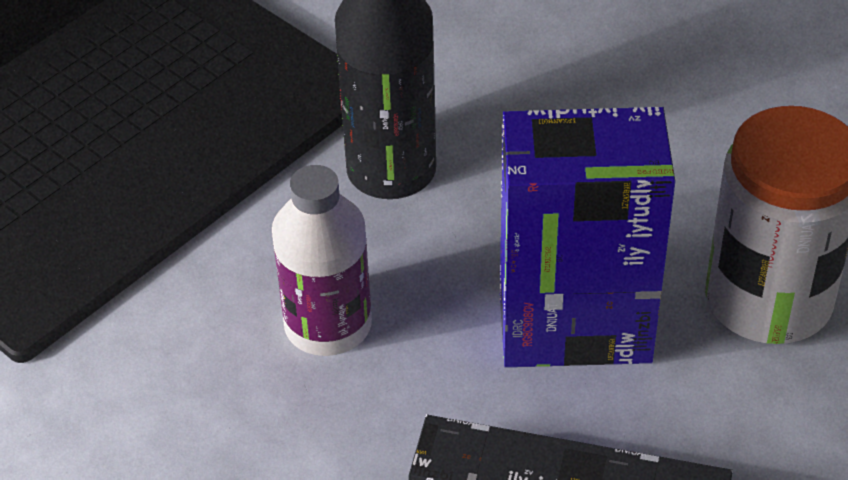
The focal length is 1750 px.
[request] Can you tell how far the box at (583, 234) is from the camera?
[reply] Approximately 105.2 cm.
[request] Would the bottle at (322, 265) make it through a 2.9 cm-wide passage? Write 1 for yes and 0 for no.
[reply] 0
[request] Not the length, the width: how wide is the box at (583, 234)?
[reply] Approximately 10.0 cm.
